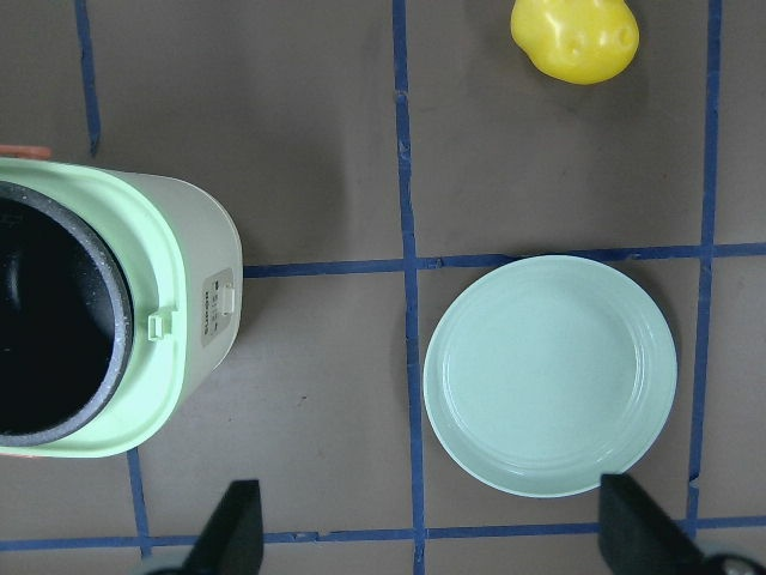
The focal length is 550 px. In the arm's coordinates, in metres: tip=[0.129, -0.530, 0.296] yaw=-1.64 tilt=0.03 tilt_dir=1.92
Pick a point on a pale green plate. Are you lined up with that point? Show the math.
Pale green plate: pixel (548, 377)
Where the gripper would land: (412, 319)
Error right in the image ≈ 0.112 m
Error up in the image ≈ -0.049 m
Image right, in the arm's axes = (cos(yaw), sin(yaw)) = (cos(-1.64), sin(-1.64)) = (-0.069, -0.998)
Image up, in the arm's axes = (-sin(yaw), cos(yaw)) = (0.998, -0.069)
Move = error right × image right + error up × image up = 0.112 × (-0.069, -0.998) + (-0.049) × (0.998, -0.069) = (-0.057, -0.108) m
Goal = tip + move = (0.129, -0.530) + (-0.057, -0.108) = (0.072, -0.638) m
Length of the move = √((-0.057)² + (-0.108)²) = 0.122 m
Lined up (within 0.02 m)? 0.122 ≥ 0.02, so no
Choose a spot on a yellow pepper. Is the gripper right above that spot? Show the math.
Yellow pepper: pixel (578, 41)
Where the gripper would land: (412, 319)
Error right in the image ≈ 0.114 m
Error up in the image ≈ 0.200 m
Image right, in the arm's axes = (cos(yaw), sin(yaw)) = (cos(-1.64), sin(-1.64)) = (-0.069, -0.998)
Image up, in the arm's axes = (-sin(yaw), cos(yaw)) = (0.998, -0.069)
Move = error right × image right + error up × image up = 0.114 × (-0.069, -0.998) + 0.200 × (0.998, -0.069) = (0.192, -0.128) m
Goal = tip + move = (0.129, -0.530) + (0.192, -0.128) = (0.321, -0.658) m
Length of the move = √(0.192² + (-0.128)²) = 0.231 m
Lined up (within 0.02 m)? 0.231 ≥ 0.02, so no
